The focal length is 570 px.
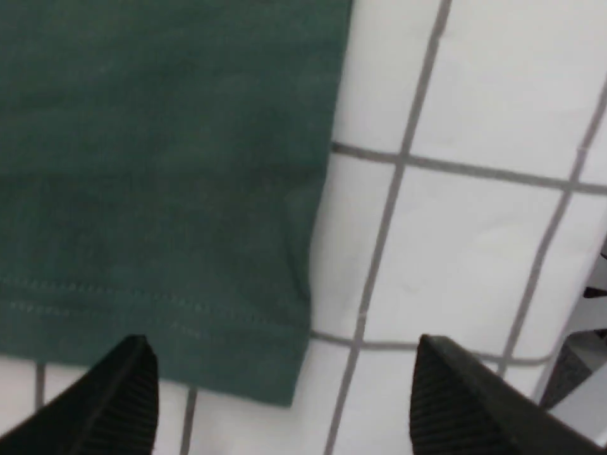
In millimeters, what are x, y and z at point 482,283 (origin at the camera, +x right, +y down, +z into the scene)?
(49, 15, 159)

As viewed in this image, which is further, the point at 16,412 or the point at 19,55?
the point at 16,412

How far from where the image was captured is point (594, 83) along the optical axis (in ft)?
0.46

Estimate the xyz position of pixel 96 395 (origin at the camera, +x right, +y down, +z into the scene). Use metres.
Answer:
(-0.032, 0.026, 0.087)

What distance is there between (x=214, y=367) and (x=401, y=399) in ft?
0.19

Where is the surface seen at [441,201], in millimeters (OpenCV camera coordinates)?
(35, -7, 148)

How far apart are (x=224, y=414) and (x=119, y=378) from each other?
8.5 centimetres

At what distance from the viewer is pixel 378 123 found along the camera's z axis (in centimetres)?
13.9

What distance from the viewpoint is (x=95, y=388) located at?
89 mm

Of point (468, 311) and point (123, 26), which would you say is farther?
point (468, 311)

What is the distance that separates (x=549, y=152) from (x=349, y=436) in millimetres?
102

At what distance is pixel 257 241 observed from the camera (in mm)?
149

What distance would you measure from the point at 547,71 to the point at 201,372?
119 millimetres

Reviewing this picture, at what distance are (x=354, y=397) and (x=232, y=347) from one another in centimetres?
4.2

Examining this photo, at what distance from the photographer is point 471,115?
0.14 m

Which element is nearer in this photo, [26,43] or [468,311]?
[26,43]

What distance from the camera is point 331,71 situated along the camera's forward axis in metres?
0.13

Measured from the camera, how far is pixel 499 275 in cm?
15.9

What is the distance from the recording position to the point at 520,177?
14.8cm

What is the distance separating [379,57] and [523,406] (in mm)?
82

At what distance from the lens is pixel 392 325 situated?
165mm
